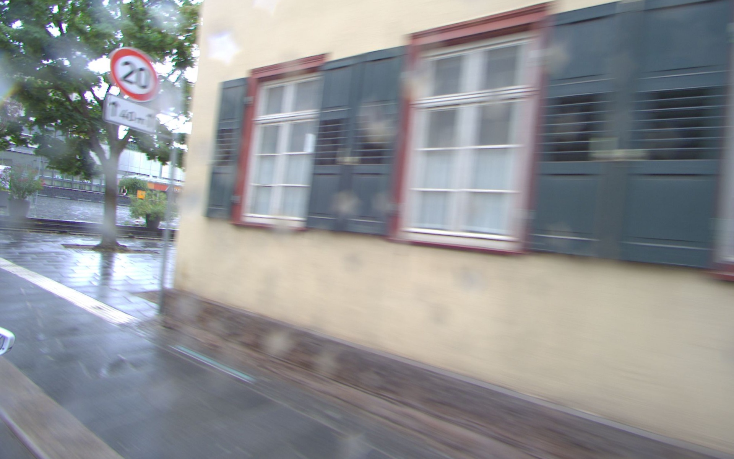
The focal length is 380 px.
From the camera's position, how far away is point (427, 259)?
2887 millimetres

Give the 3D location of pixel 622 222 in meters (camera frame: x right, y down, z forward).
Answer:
(1.47, -0.10, 2.18)

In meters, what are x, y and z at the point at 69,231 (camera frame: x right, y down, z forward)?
(-10.54, -0.27, 13.27)

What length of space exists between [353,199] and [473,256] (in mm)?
1099

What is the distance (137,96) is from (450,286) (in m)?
4.34

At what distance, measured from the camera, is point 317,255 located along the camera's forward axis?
3.44 metres

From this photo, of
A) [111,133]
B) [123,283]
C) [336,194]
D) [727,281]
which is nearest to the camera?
[727,281]

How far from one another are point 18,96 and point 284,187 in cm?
1085

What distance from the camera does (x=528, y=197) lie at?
8.33 ft

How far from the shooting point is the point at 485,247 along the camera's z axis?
2.74m

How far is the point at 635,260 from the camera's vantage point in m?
2.13

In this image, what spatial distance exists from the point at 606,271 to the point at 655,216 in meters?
0.39

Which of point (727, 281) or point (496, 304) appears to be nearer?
point (727, 281)

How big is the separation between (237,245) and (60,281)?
4356 millimetres

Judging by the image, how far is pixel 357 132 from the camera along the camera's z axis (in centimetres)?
319

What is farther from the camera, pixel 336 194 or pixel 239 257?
pixel 239 257

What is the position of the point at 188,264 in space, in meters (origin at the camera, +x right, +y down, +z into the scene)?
(-2.12, 0.28, 4.44)

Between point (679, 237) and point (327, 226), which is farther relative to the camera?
point (327, 226)

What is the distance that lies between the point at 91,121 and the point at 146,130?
781cm

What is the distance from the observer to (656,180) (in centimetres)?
211

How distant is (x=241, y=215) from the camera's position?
161 inches

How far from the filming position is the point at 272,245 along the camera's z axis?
148 inches

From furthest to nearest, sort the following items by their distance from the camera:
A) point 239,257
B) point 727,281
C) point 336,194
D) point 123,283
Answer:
1. point 123,283
2. point 239,257
3. point 336,194
4. point 727,281
